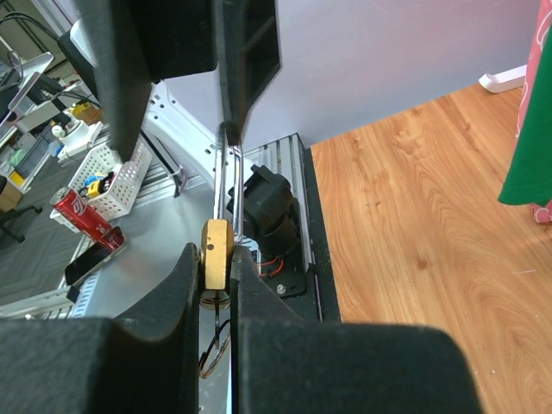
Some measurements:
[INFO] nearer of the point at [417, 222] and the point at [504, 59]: the point at [417, 222]
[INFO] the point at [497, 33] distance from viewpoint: 0.686 m
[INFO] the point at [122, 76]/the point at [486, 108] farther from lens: the point at [486, 108]
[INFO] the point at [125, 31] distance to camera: 0.152 m
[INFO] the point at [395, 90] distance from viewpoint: 0.757 m
